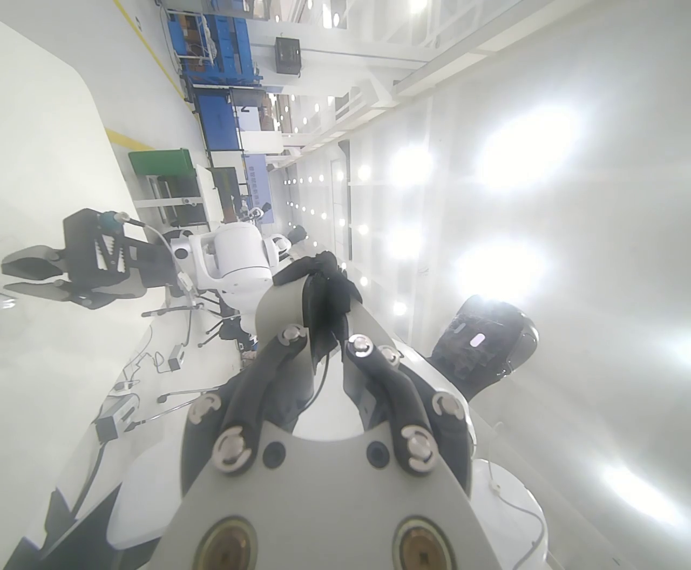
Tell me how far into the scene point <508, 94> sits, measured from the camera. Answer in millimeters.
2231 millimeters
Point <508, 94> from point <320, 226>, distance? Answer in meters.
5.546 meters
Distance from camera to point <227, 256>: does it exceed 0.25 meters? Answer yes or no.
yes
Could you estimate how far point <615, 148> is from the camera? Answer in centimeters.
166.5 centimeters
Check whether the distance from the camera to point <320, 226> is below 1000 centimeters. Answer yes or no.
yes
